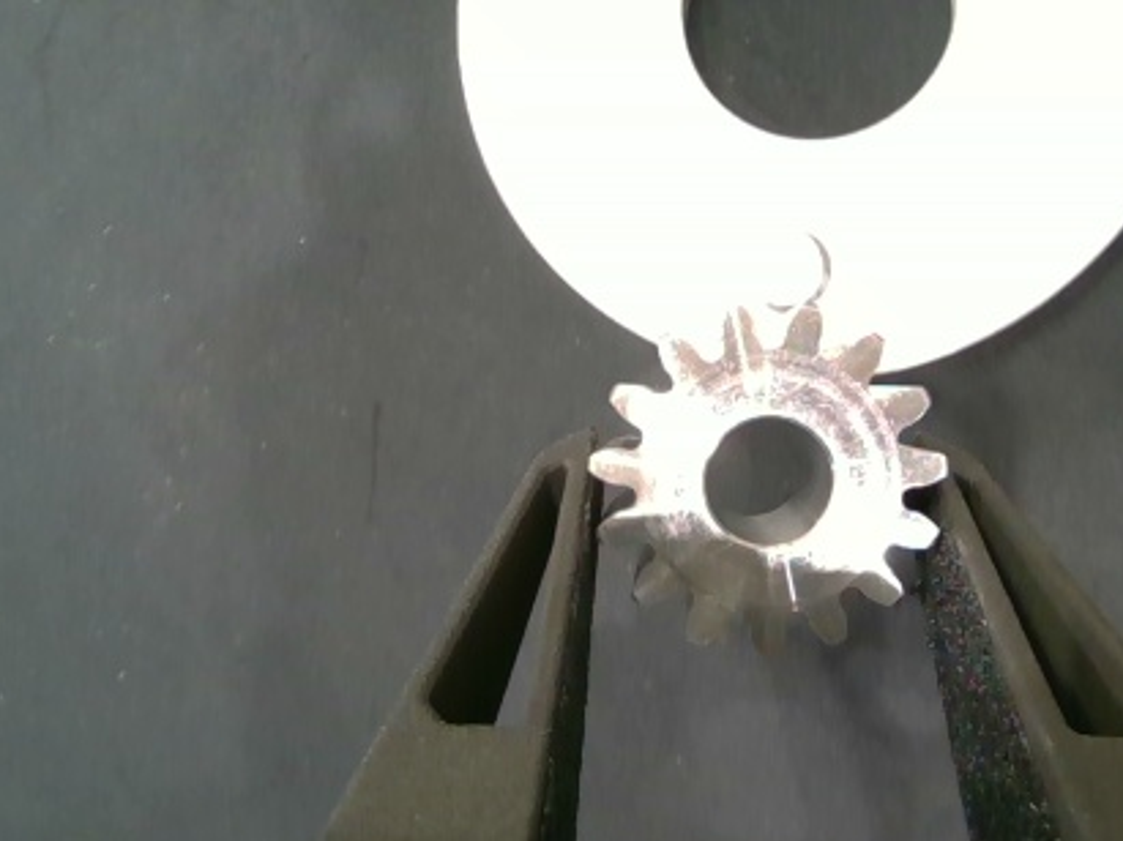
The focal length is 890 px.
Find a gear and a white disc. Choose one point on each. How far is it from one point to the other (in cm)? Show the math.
Gear: at (766, 558), depth ≈ 10.3 cm
White disc: at (965, 203), depth ≈ 17.0 cm
Offset in the image plane ≈ 7.8 cm
Depth offset = 17.0 - 10.3 = 6.7 cm
Distance = √(offset in the image plane² + depth offset²) = √(7.8² + 6.7²) = 10.3 cm
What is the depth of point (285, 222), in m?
0.186
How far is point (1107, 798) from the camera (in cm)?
7.1
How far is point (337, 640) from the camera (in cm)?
19.0
